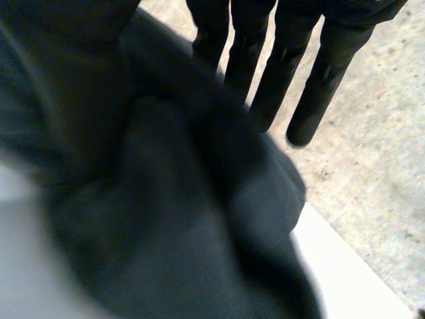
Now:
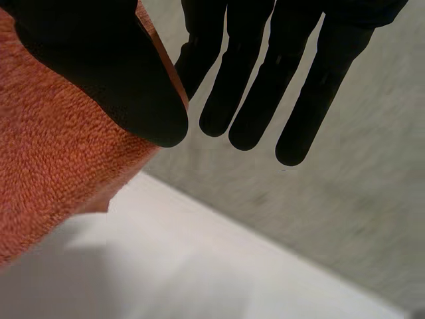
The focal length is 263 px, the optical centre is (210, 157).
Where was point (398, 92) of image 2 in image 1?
out of view
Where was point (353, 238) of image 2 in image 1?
[399, 239]
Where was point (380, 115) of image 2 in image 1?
out of view
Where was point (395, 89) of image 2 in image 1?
out of view
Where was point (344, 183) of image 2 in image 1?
[413, 188]
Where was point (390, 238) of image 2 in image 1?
out of view
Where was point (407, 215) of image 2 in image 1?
out of view
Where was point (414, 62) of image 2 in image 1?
out of view
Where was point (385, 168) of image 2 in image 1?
out of view
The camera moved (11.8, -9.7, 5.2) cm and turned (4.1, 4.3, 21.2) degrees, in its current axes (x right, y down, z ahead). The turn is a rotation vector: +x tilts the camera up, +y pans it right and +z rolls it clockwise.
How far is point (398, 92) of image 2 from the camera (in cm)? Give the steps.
Match in image 1: out of view, so can't triangulate
Depth: about 47.6 cm
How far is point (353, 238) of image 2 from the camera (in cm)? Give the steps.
Match in image 1: (399, 239)
Lens distortion: small
With the camera's turn undone = (399, 239) rotated by (-4.1, -4.3, -21.2) degrees = (393, 186)
Shift in y = 186 - 238 = -52 px
Pixels from centre = 186 - 157 = 29 px
Depth = (focal length * move down - pixels from centre * move ahead) / shift = (263 * (-9.7) - 29 * 5.2) / (-52) = (-2551.1 - 150.8) / (-52) = -2701.9 / (-52) = 52.0 cm
